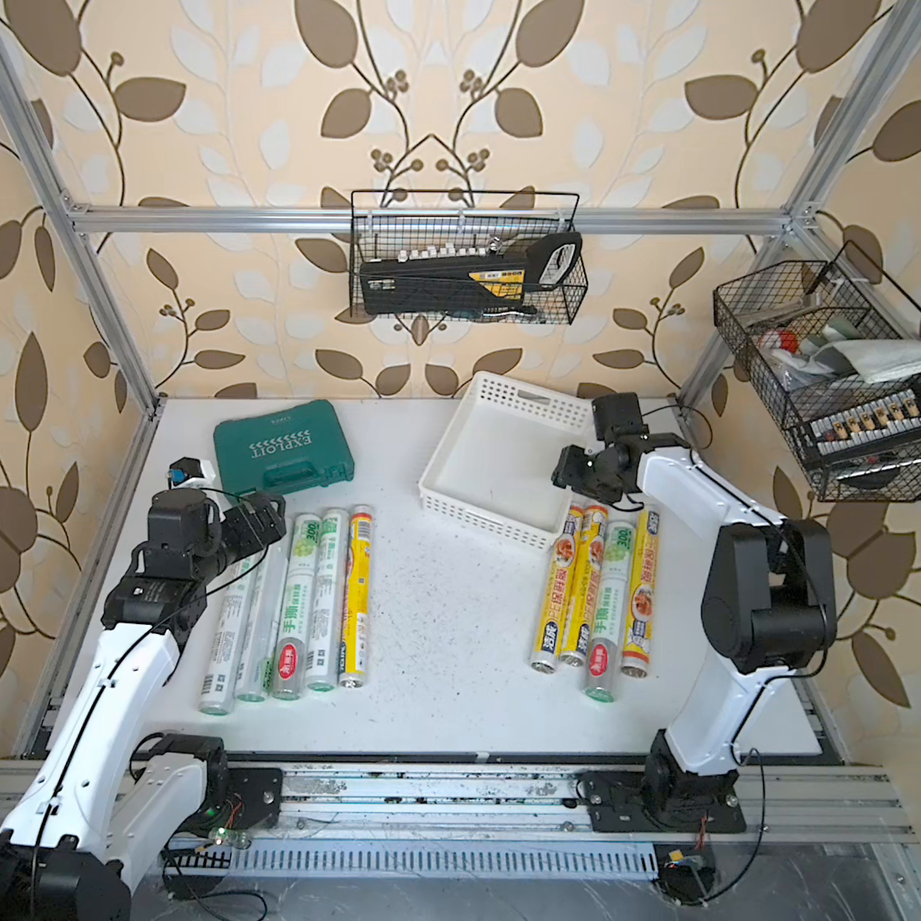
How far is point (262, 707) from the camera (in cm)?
83.6
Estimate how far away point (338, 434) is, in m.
1.111
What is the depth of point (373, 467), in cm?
108.8
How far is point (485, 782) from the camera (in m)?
0.773
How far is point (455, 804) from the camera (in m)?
0.767
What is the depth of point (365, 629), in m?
0.885
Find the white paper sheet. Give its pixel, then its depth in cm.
(874, 359), 64.8 cm
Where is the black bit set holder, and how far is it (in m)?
(918, 410), 0.660 m
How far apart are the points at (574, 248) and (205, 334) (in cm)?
70.7
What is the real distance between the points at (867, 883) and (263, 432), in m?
1.096
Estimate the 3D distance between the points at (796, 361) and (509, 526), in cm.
47.1
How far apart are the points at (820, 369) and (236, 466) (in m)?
0.929
